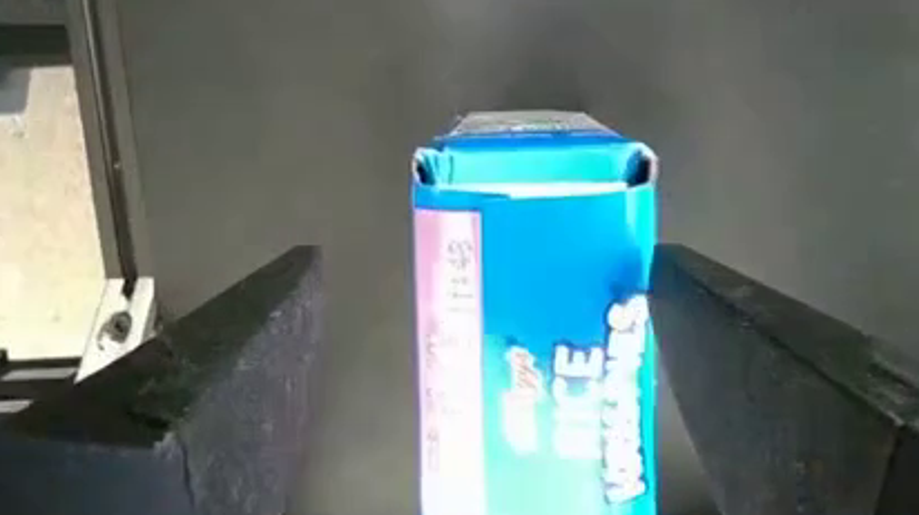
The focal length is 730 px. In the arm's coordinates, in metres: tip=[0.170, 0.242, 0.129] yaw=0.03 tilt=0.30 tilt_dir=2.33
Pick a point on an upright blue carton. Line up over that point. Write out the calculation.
Upright blue carton: pixel (534, 344)
Spot straight below the gripper: (510, 278)
Offset right in the image ≈ 0.004 m
Offset up in the image ≈ -0.011 m
Image right, in the arm's axes = (cos(yaw), sin(yaw)) = (cos(0.03), sin(0.03)) = (1.000, 0.030)
Image up, in the arm's axes = (-sin(yaw), cos(yaw)) = (-0.030, 1.000)
Move = offset right × image right + offset up × image up = 0.004 × (1.000, 0.030) + (-0.011) × (-0.030, 1.000) = (0.004, -0.011) m
Target = tip + move = (0.170, 0.242) + (0.004, -0.011) = (0.174, 0.231) m
Distance to move = √(0.004² + (-0.011)²) = 0.012 m
Lined up to begin with (within 0.02 m)? 0.012 < 0.02, so yes
